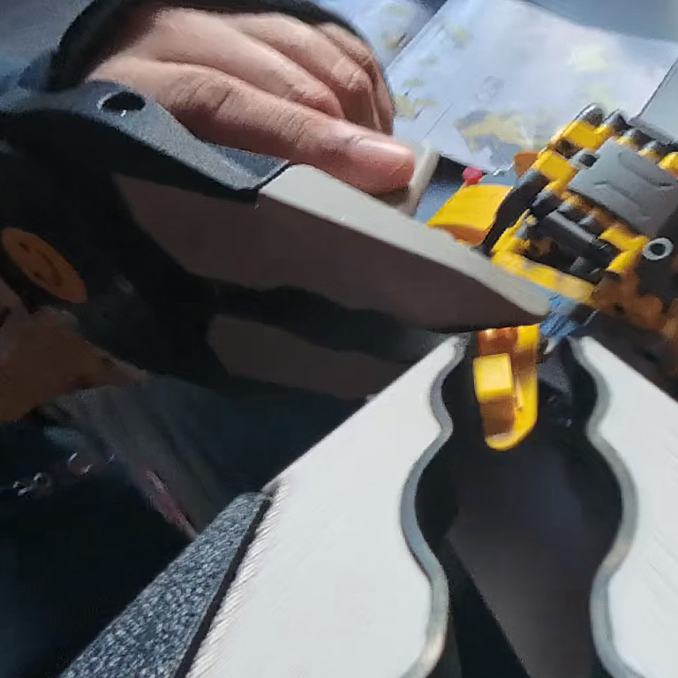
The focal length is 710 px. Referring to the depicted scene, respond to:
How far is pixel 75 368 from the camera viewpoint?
1.752 ft

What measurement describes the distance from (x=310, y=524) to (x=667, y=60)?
382 millimetres

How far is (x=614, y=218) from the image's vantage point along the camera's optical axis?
0.210 meters

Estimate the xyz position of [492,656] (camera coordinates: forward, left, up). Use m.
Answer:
(0.247, -0.057, -0.118)

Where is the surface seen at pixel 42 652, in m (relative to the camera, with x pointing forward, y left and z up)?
(0.316, 0.113, -0.129)

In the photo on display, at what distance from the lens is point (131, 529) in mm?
381

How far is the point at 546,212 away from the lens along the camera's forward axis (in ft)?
0.716

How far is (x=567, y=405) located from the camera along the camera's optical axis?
0.702ft

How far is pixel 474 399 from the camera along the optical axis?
0.454 feet

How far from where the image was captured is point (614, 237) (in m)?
0.207

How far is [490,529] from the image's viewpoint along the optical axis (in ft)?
0.829

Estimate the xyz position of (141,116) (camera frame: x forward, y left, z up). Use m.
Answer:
(0.173, 0.037, 0.045)

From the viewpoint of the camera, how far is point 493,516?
0.256 meters
